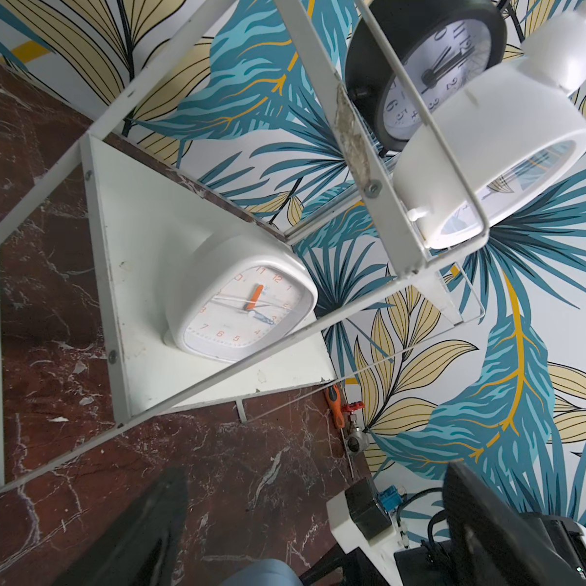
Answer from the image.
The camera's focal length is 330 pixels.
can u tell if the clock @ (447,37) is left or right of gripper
right
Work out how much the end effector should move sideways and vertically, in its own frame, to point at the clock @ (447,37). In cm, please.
right: 7.6, up: 12.5
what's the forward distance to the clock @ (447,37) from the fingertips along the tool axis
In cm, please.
16.5
